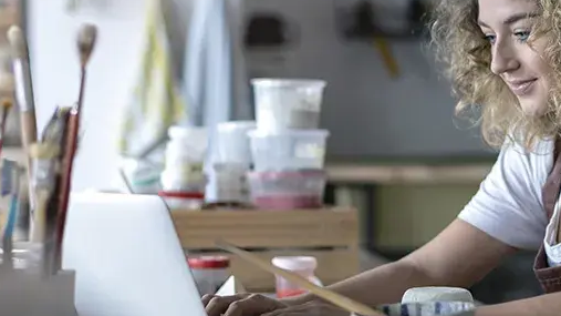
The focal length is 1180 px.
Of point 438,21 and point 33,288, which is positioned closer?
point 33,288

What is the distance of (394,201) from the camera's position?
4.34 metres

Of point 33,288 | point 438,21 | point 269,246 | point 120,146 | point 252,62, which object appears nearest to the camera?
point 33,288

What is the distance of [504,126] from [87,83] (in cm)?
254

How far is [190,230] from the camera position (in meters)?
2.36

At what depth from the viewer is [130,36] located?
4.19 meters

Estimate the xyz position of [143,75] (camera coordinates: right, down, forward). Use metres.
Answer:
(-0.47, -0.28, 4.10)

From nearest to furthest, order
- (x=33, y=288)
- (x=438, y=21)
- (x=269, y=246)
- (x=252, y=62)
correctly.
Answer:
1. (x=33, y=288)
2. (x=438, y=21)
3. (x=269, y=246)
4. (x=252, y=62)

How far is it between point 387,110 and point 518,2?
11.0 feet

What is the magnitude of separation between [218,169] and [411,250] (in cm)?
192

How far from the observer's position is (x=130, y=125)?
4.07 meters

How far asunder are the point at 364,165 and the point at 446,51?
2328mm

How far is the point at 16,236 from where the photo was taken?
1266 mm

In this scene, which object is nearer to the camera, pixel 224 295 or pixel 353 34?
pixel 224 295

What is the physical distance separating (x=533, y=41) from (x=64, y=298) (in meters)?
1.20

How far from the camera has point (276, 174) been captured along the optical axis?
244 centimetres

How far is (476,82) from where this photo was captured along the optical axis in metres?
1.93

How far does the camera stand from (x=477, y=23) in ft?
6.20

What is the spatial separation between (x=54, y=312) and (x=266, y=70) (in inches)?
175

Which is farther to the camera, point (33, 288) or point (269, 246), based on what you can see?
point (269, 246)

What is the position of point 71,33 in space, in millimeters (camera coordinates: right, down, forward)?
(-739, -438, 4196)

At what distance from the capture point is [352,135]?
4.97 m

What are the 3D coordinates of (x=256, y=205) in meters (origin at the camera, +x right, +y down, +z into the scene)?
(-0.05, 0.10, 2.47)
